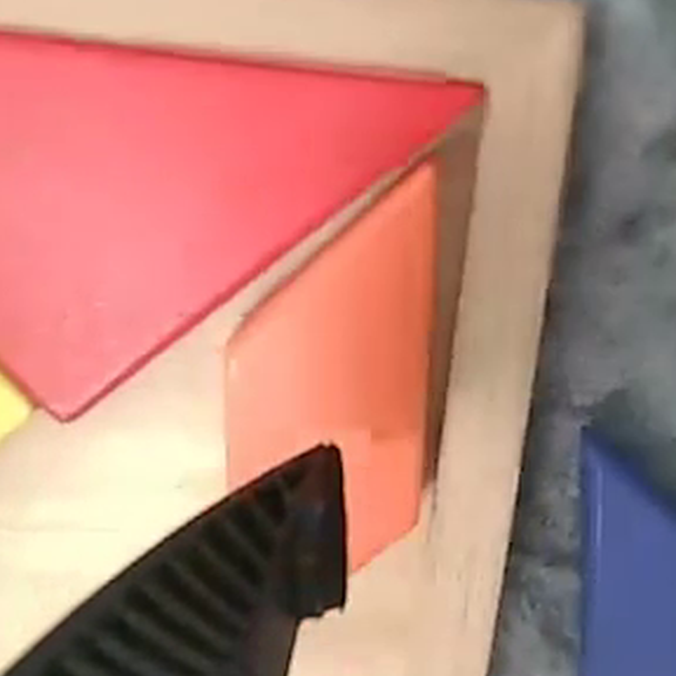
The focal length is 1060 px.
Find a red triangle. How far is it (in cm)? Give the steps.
Location: (76, 198)
Edge pixels: (30, 392), (69, 42)
Size in pixels = √((69 − 30)² + (392 − 42)²) = 352 px
Physical size ≈ 4.5 cm
Distance from the camera = focal length × physical size / size in pixels = 1060 × 4.5 / 352 = 13.6 cm
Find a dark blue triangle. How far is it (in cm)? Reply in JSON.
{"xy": [660, 663], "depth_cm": 15.0}
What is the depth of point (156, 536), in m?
0.152
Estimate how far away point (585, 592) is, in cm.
14.8
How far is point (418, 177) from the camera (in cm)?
12.6
